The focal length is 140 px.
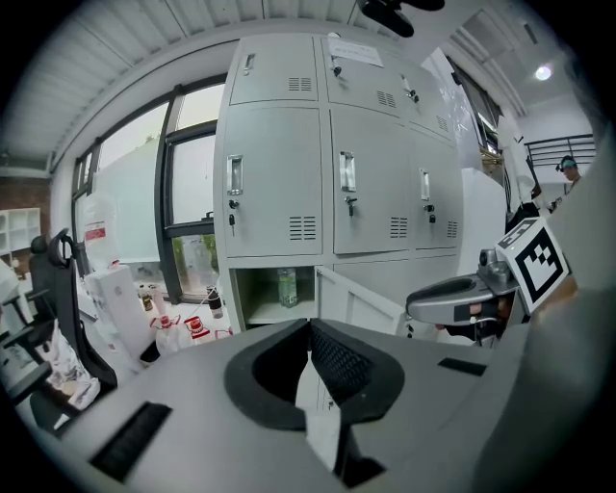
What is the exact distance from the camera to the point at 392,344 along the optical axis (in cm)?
6.6

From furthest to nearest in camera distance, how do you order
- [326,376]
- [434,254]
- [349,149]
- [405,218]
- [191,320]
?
[191,320], [434,254], [405,218], [349,149], [326,376]

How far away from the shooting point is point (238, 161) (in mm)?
328

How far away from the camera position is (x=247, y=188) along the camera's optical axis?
1.129 feet

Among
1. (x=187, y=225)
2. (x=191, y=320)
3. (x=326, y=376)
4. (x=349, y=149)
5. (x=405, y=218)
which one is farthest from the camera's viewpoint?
(x=187, y=225)

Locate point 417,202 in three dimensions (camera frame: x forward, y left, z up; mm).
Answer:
(399, -357, 147)

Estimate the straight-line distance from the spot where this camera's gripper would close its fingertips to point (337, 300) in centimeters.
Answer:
22.2

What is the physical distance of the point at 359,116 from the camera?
335 millimetres

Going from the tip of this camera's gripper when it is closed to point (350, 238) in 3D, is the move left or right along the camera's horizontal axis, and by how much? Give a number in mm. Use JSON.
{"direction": "right", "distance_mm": 110}

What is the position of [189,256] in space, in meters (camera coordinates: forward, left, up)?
(1.120, 1.089, -0.082)

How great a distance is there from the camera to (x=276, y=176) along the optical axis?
13.67 inches

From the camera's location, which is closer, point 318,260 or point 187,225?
point 318,260

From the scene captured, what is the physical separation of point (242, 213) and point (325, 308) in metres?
0.337

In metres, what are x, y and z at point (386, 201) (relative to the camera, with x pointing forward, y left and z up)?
(0.386, -0.230, 0.135)

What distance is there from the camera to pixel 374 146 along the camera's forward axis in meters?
0.355

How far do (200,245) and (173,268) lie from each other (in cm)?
37.4

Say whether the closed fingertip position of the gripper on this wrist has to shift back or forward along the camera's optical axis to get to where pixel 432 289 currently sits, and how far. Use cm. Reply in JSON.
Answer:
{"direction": "forward", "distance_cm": 6.0}

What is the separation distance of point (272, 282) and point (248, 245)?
0.433m

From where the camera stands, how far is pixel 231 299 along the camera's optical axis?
0.391 meters

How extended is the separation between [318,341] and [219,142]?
486 millimetres

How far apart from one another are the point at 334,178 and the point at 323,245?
0.181 meters

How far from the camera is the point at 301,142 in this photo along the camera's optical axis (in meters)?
0.337

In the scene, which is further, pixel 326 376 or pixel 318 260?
pixel 318 260

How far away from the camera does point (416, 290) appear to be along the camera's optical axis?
45.8cm

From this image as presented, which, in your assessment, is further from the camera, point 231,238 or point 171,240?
point 171,240

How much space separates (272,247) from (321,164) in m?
0.258

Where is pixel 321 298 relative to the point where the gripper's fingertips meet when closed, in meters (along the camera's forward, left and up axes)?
(0.286, -0.032, -0.091)
